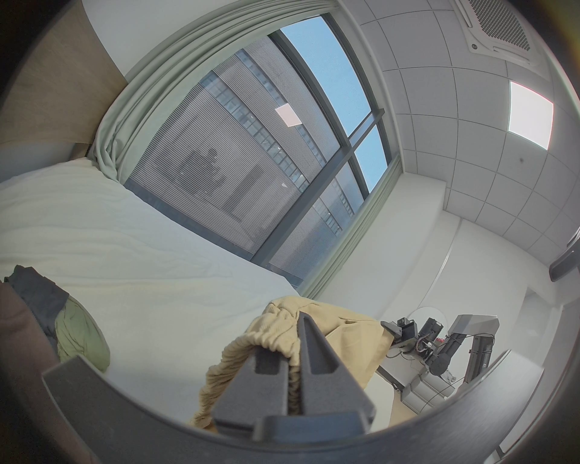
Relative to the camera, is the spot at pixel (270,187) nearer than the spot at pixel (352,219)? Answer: Yep
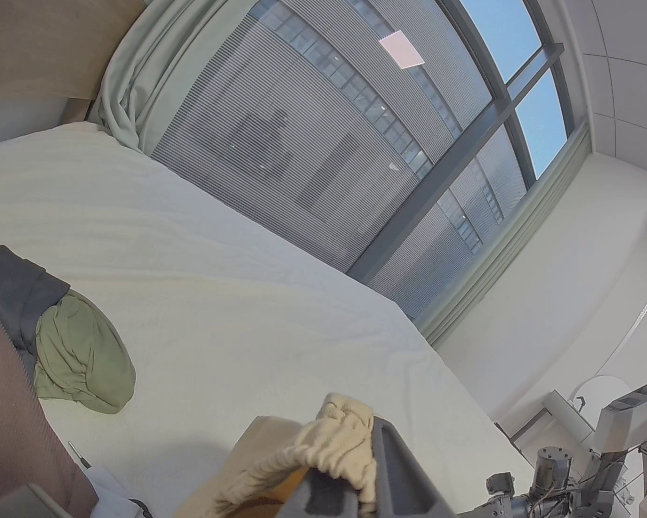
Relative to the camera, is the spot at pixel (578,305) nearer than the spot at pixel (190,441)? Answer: Nope
